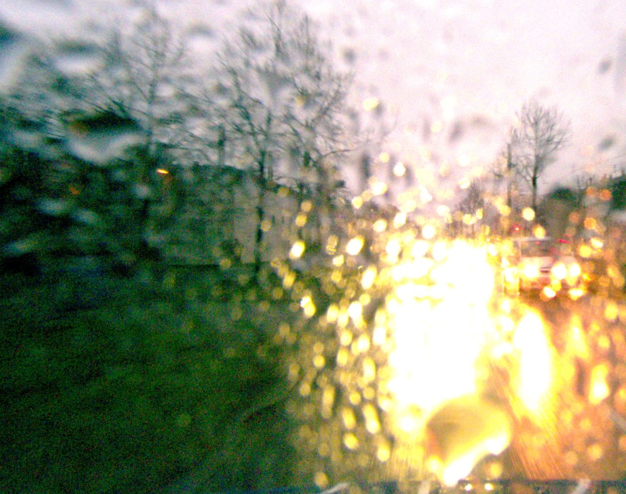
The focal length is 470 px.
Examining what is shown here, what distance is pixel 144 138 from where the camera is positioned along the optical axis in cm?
2250

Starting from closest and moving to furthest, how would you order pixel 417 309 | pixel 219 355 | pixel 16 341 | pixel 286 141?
1. pixel 219 355
2. pixel 16 341
3. pixel 417 309
4. pixel 286 141

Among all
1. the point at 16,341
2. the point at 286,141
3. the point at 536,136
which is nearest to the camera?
the point at 16,341

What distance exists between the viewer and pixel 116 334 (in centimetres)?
940

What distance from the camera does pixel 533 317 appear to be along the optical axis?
11.6m

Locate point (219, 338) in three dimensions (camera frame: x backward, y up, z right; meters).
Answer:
(-8.79, -1.58, -1.50)

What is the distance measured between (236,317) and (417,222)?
20.1ft

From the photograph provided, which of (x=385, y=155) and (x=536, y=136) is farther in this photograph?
(x=536, y=136)

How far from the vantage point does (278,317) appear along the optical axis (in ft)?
35.5

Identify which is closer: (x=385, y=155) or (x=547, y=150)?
(x=385, y=155)

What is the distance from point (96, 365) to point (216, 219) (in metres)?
25.2

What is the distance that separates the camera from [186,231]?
32429 mm

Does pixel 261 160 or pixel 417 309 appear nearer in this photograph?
pixel 417 309

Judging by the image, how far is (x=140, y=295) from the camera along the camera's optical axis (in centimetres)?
1552

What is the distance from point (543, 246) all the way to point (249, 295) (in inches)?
326

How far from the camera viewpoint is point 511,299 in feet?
39.2

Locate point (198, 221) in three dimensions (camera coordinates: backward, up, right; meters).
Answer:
(-32.19, 1.59, -6.67)

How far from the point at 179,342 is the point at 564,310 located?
7.75 m

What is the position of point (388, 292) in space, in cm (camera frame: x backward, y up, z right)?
(-1508, -147, 253)

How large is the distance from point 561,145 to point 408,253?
15.5 meters

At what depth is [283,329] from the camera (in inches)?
369

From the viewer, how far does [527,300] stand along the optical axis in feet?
38.5

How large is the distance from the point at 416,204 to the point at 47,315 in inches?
370
